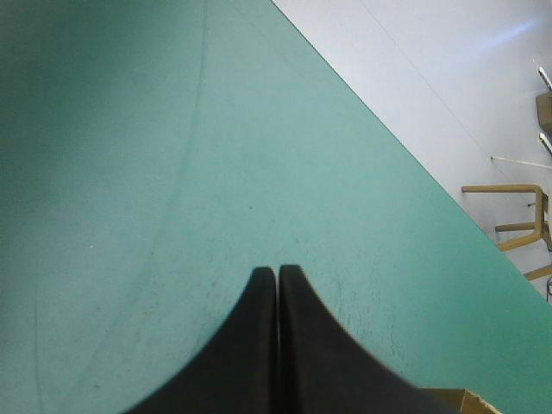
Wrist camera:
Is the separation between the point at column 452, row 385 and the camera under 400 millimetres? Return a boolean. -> false
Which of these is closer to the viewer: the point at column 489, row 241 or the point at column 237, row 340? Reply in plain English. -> The point at column 237, row 340, I think.
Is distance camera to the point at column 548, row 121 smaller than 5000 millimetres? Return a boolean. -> true
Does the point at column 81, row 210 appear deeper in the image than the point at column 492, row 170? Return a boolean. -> false
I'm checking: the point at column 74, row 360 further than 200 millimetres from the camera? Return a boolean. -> true
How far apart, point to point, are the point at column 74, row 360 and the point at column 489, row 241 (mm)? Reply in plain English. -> Somewhere around 692 millimetres.
